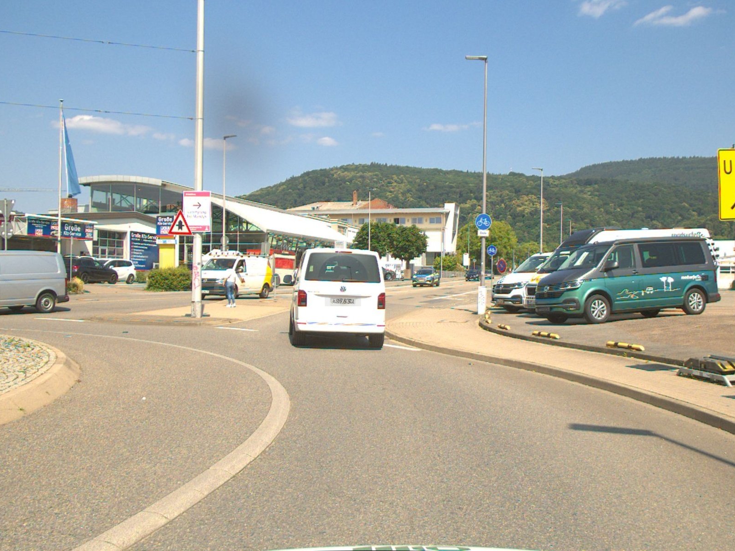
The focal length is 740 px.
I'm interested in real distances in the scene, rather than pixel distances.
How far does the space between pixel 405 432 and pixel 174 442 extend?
85.2 inches

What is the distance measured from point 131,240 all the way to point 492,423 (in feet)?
181

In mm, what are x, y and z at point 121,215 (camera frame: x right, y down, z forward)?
(-19121, -4477, 57650)

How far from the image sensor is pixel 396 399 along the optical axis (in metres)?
8.90

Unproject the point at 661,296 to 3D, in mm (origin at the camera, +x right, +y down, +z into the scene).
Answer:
(7334, 496, 18450)

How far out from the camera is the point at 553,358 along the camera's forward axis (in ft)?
42.1

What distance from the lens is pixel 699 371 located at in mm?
10373

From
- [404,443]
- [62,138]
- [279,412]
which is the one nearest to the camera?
[404,443]

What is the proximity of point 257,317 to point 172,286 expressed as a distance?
1691cm

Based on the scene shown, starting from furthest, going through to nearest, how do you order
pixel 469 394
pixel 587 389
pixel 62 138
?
pixel 62 138, pixel 587 389, pixel 469 394

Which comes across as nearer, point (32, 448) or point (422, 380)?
point (32, 448)

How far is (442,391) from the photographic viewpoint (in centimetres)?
970

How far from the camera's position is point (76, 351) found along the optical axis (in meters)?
12.2

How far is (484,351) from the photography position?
45.7ft

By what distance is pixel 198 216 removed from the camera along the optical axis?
22.7 meters

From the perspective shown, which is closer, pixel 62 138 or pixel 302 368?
pixel 302 368

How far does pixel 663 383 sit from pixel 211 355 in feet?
23.2

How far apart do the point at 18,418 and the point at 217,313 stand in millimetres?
18916

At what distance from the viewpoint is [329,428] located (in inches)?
278

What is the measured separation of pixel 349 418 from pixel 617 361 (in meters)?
6.37

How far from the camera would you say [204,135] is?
75.5 feet

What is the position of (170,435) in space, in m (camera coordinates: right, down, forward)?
(-1.72, 1.33, 6.49)
